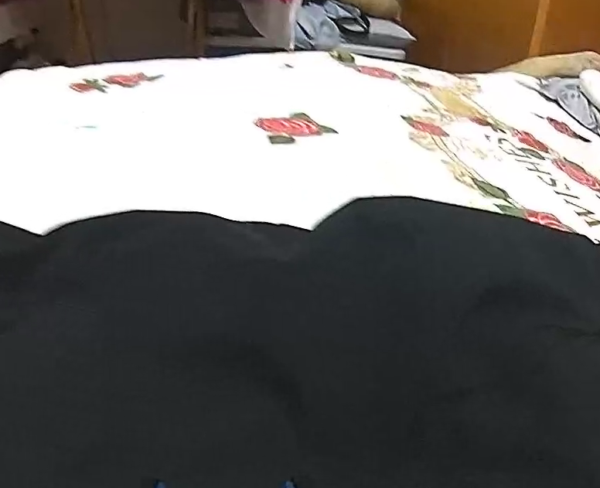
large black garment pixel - [266, 378]
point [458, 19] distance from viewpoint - 139.7 centimetres
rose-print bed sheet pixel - [150, 131]
